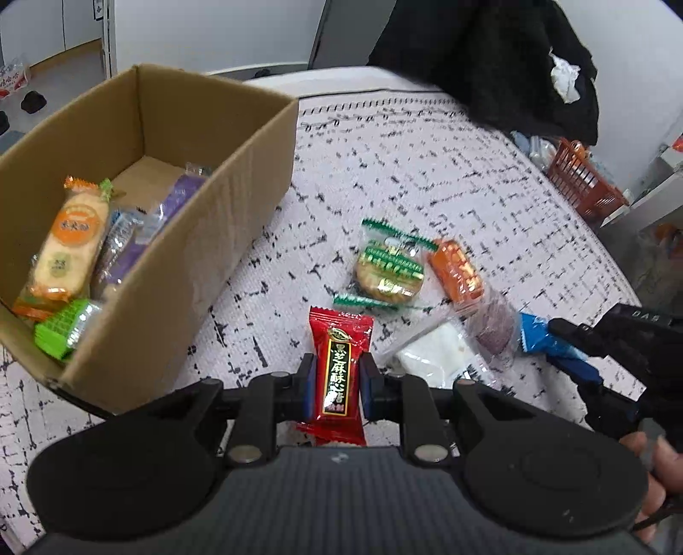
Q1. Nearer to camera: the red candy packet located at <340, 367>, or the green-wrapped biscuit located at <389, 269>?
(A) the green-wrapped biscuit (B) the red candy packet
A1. (B)

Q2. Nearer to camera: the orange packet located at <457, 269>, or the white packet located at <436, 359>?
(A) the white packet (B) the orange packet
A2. (A)

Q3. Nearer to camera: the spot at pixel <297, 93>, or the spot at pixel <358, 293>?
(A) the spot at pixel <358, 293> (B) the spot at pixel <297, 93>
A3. (A)

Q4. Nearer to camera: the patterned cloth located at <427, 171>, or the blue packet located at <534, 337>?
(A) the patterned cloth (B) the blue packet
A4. (B)

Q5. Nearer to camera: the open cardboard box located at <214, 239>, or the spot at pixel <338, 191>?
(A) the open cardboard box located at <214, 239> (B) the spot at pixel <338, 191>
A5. (A)

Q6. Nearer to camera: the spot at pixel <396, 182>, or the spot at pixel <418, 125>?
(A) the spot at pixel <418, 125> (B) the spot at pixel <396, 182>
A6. (B)

